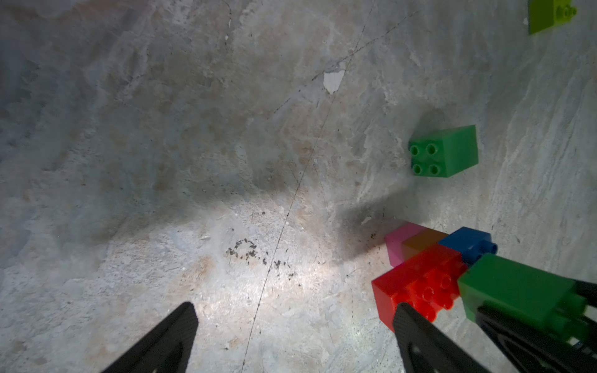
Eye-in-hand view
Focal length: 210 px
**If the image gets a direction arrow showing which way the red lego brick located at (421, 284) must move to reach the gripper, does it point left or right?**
Left

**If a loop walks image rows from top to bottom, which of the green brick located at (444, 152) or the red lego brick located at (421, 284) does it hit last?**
The red lego brick

